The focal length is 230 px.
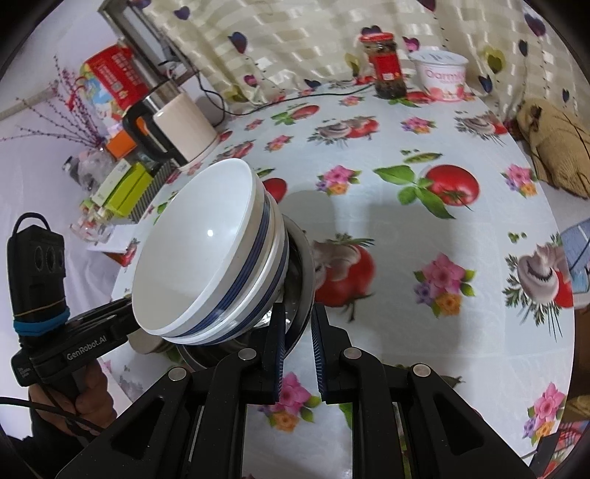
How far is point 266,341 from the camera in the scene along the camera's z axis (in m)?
0.086

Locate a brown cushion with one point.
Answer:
[553,147]

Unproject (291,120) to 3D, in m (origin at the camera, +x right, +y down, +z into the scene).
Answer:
(-0.006, -0.274, 0.423)

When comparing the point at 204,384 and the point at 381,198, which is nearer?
the point at 204,384

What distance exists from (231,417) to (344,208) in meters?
0.229

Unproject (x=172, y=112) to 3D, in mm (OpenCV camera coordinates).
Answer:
(-282, -322, 400)

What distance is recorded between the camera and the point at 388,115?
308 millimetres

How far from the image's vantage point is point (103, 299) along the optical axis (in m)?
0.888

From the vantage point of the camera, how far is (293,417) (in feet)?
0.509

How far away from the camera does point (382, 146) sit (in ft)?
0.894

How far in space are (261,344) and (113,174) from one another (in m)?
0.652

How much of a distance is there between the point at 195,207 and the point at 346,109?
0.364 meters

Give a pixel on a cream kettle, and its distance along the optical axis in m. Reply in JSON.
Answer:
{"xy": [177, 129], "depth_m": 0.431}

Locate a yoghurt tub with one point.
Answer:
(440, 75)

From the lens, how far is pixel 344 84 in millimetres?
440

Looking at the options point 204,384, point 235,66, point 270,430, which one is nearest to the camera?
point 204,384

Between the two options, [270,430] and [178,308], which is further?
[270,430]

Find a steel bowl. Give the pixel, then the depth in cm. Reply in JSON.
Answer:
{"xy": [304, 265], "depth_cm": 13.0}

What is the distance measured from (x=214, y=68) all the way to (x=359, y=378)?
0.656 meters

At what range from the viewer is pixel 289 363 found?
0.183 meters

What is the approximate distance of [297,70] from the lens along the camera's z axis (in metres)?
0.433

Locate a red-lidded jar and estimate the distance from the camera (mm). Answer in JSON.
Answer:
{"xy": [385, 66], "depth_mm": 276}
